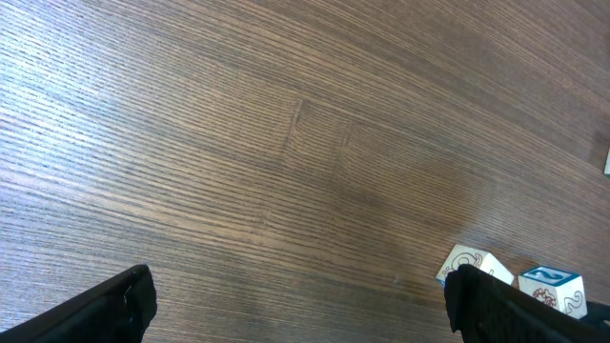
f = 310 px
**Question:** Would lining up on the scratched cube @ (554, 285) mean heading right? Yes or no?
**Answer:** yes

**Question:** Homework: given the wrist camera view, must the robot's hand move up or down to point directly at the scratched cube @ (554, 285)?
**Answer:** Needs to go down.

